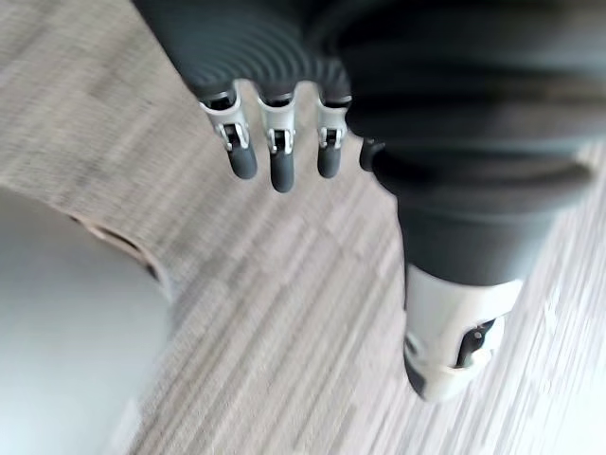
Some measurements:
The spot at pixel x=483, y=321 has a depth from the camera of 70 millimeters.
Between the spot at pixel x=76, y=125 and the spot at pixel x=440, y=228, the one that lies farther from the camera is the spot at pixel x=76, y=125.
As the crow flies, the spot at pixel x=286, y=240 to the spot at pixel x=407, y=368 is 570 millimeters.
